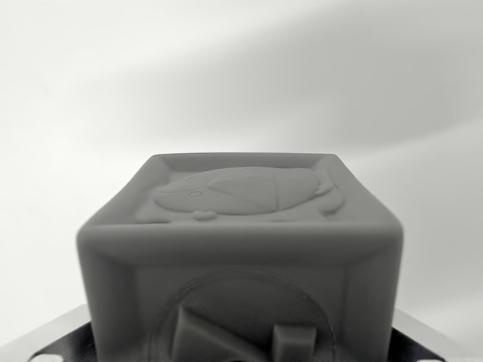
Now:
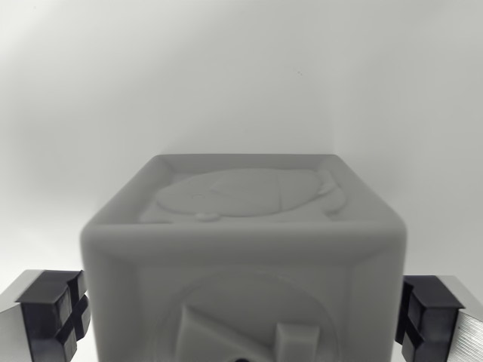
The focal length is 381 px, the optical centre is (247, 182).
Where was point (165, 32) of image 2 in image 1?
out of view
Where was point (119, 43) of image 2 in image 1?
out of view
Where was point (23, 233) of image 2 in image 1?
out of view
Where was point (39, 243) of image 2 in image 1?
out of view
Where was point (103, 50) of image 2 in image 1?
out of view
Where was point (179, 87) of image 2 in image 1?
out of view
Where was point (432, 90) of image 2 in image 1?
out of view
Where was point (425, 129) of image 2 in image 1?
out of view
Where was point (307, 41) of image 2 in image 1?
out of view
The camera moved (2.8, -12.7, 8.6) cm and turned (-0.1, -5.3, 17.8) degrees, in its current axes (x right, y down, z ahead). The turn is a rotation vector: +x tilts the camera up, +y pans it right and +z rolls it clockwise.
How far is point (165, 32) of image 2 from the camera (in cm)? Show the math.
Same point in image 1: out of view, so can't triangulate
Estimated depth ≈ 10.3 cm
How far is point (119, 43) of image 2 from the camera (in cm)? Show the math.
Same point in image 1: out of view, so can't triangulate
Estimated depth ≈ 10.4 cm
